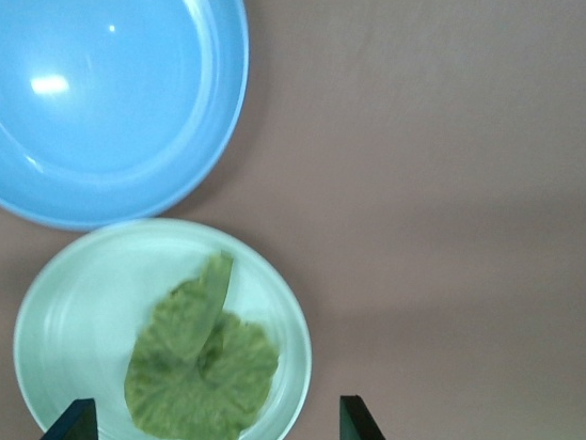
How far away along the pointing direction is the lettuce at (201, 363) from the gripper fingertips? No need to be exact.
12 centimeters

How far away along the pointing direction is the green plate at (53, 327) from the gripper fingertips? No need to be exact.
13 centimeters

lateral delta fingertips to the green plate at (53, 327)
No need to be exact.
13 centimeters to the left

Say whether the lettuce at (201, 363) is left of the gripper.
yes

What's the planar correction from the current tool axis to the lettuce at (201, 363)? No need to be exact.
2 centimeters to the left, 3 centimeters down

